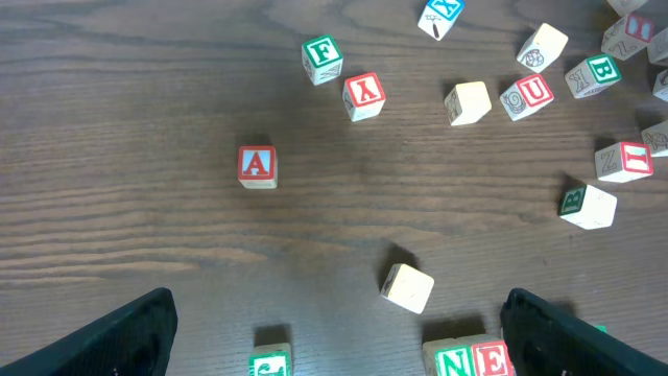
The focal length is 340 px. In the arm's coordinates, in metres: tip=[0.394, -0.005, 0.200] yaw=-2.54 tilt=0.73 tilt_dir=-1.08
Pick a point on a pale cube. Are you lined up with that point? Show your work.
Pale cube: pixel (588, 207)
Going straight down, the gripper lands at: (311, 290)
Gap right in the picture: about 0.244 m
Gap up in the picture: about 0.074 m
Picture right, in the arm's axes = (cos(yaw), sin(yaw)) = (cos(-2.54), sin(-2.54)) = (-0.824, -0.566)
Picture up, in the arm's axes = (-sin(yaw), cos(yaw)) = (0.566, -0.824)
Move = gap right * picture right + gap up * picture up = 0.244 * (-0.824, -0.566) + 0.074 * (0.566, -0.824) = (-0.159, -0.199) m
New position = tip + move = (0.394, -0.005) + (-0.159, -0.199) = (0.235, -0.204) m
Distance to move = sqrt((-0.159)^2 + (-0.199)^2) = 0.255 m
Lined up (within 0.02 m)? 0.255 >= 0.02, so no
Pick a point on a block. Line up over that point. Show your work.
Block: pixel (541, 50)
Going straight down, the gripper lands at: (311, 290)
Gap right in the picture: about 0.225 m
Gap up in the picture: about 0.235 m
Picture right, in the arm's axes = (cos(yaw), sin(yaw)) = (cos(-2.54), sin(-2.54)) = (-0.824, -0.566)
Picture up, in the arm's axes = (-sin(yaw), cos(yaw)) = (0.566, -0.824)
Move = gap right * picture right + gap up * picture up = 0.225 * (-0.824, -0.566) + 0.235 * (0.566, -0.824) = (-0.052, -0.321) m
New position = tip + move = (0.394, -0.005) + (-0.052, -0.321) = (0.342, -0.326) m
Distance to move = sqrt((-0.052)^2 + (-0.321)^2) = 0.325 m
Lined up already (within 0.02 m)? 0.325 >= 0.02, so no
